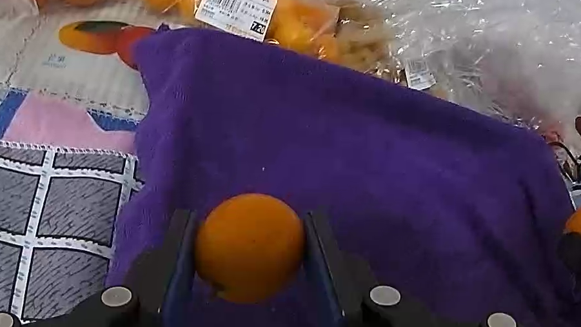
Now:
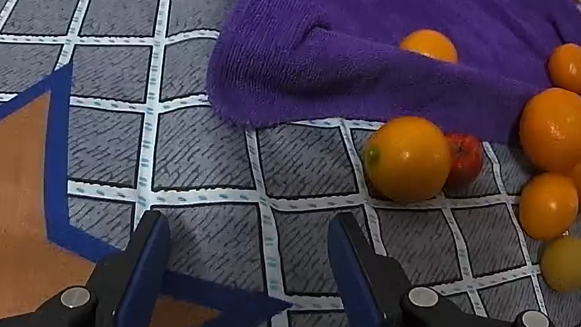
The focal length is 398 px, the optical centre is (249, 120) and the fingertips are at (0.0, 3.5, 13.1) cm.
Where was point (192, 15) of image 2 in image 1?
[49, 295]
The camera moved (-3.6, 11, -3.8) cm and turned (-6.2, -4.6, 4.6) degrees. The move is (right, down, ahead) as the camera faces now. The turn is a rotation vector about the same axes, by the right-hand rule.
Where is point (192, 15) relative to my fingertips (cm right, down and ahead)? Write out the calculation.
Match in image 1: (49, 295)
Lens distortion: too large to triangulate
Estimated depth ~ 18.5 cm
Right of the camera = (x - centre x) * depth / focal length = (192 - 249) * 18.5 / 398 = -2.6 cm
Down from the camera = (y - centre y) * depth / focal length = (15 - 120) * 18.5 / 398 = -4.9 cm
From the fingertips = (right, down, depth) - fingertips = (-2.6, -4.9, 18.5) - (0.0, 3.5, 13.1) = (-2.6, -8.4, 5.4) cm
Would closing now pinch that exact spot? no
